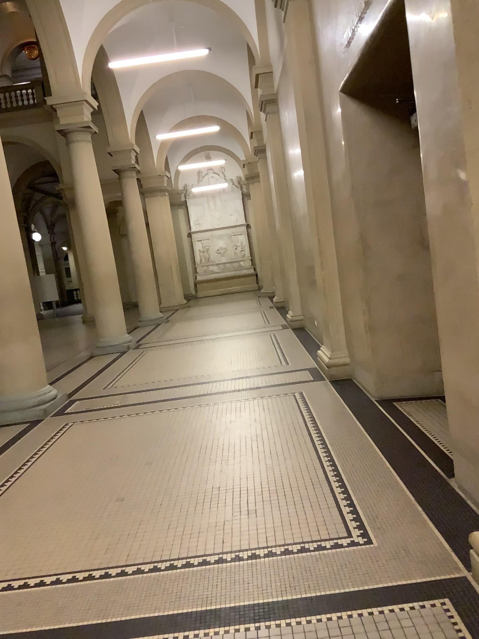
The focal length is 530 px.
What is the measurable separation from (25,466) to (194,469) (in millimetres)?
1462

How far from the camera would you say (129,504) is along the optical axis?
329 cm

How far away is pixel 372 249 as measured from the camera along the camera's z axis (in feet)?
15.2

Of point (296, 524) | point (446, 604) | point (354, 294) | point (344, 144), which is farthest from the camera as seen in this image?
point (354, 294)

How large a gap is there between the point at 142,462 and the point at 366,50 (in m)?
3.30

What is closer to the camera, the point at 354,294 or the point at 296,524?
the point at 296,524

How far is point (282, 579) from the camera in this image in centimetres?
232

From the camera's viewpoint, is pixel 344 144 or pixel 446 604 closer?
pixel 446 604

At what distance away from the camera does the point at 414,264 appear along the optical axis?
4.65m

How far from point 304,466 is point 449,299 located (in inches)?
58.4

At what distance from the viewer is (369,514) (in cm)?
277

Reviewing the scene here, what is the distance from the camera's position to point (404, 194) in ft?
15.0

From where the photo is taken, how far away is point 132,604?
2.29m

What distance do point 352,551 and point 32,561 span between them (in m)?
1.64

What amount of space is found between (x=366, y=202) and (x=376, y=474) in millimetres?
2387

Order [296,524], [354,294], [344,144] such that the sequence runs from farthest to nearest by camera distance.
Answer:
[354,294]
[344,144]
[296,524]

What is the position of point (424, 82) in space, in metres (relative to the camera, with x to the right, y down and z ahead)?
(0.90, -1.12, 2.58)

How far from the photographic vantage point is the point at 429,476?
309 centimetres

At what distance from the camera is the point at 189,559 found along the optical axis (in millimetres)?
2576

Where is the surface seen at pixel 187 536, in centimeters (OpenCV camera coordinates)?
(-27, 118, 280)

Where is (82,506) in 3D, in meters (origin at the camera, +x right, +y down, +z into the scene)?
(-0.98, 1.22, 3.34)

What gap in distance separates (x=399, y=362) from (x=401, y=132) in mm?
1977

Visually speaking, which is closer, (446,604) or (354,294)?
(446,604)
